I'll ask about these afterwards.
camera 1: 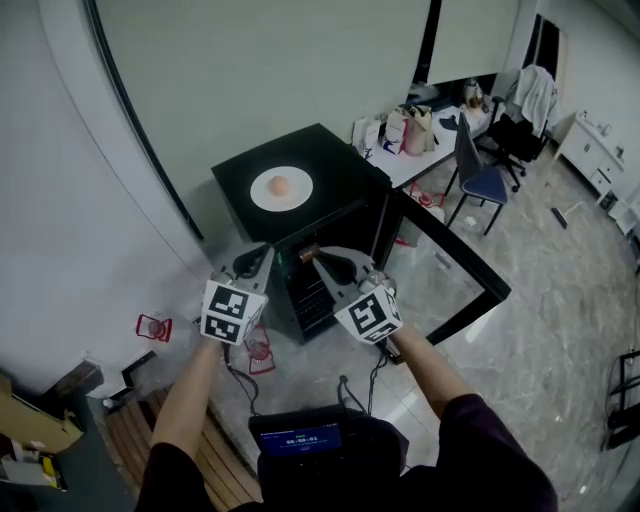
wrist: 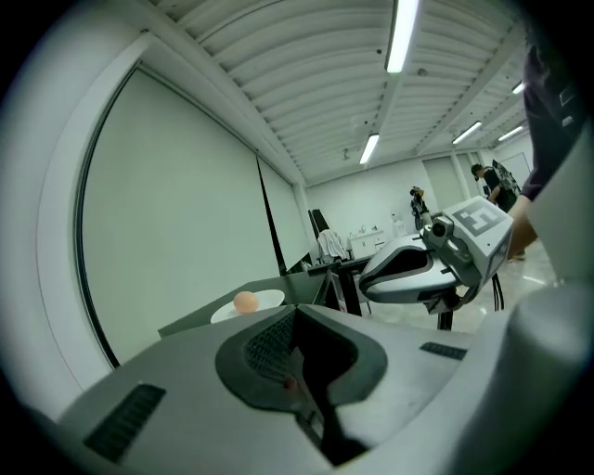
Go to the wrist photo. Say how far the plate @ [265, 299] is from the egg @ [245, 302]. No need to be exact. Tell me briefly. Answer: Approximately 6 centimetres.
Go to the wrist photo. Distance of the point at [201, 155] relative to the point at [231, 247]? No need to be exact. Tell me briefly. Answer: Estimated: 83 centimetres.
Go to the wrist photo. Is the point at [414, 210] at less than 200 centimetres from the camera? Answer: No
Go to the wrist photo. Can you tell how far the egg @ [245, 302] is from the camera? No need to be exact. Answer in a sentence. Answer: The camera is 24 centimetres from the egg @ [245, 302].
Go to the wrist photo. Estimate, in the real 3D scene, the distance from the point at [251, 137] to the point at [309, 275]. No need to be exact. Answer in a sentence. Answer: My estimate is 205 centimetres.
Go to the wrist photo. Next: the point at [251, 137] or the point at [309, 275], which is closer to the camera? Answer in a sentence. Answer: The point at [309, 275] is nearer the lens.
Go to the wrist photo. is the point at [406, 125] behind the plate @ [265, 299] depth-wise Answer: Yes
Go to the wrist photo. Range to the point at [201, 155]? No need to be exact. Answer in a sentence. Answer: That's 94 centimetres.
